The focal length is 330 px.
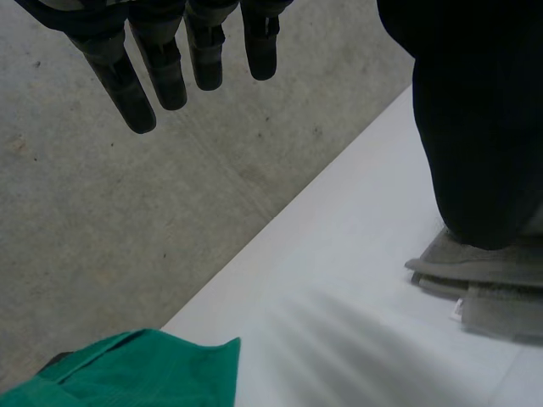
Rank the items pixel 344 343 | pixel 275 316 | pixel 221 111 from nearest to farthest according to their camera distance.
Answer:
pixel 344 343, pixel 275 316, pixel 221 111

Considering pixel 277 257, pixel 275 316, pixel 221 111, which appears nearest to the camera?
pixel 275 316

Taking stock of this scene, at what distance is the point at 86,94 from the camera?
1.906 feet

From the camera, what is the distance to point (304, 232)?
55.3 centimetres

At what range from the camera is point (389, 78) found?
2.703 feet

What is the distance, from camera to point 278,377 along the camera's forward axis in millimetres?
322

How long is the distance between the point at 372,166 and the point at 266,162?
23.4 cm

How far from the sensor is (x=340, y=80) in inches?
30.37

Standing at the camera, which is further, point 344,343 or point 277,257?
point 277,257

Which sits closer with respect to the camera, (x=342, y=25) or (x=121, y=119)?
(x=121, y=119)

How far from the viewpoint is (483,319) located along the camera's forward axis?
0.233 m

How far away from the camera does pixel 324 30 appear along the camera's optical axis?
2.457ft

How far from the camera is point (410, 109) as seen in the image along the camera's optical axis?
68.3 centimetres

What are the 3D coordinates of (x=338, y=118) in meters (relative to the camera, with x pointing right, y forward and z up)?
(0.155, 0.775, 0.205)

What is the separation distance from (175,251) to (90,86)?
335mm

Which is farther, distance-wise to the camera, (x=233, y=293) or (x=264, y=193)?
(x=264, y=193)

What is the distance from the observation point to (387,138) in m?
0.637

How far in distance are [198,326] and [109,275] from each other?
0.676 ft

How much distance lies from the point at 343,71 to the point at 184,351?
673mm

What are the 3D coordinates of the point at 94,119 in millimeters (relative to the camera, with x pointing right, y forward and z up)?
(-316, 589, 155)

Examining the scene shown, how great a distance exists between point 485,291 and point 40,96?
67.7 cm

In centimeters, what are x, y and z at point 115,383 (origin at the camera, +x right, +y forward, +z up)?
(-14.5, 30.6, -16.4)

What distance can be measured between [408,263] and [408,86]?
0.669 m
